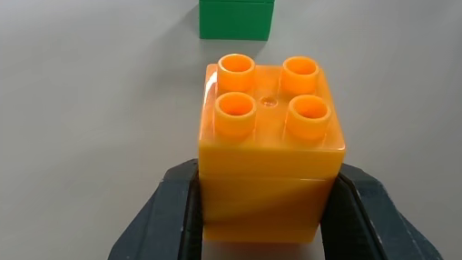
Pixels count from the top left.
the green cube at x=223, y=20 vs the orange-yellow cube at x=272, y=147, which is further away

The green cube

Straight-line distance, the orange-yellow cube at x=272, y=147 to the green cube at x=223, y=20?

Roughly 9.9 cm

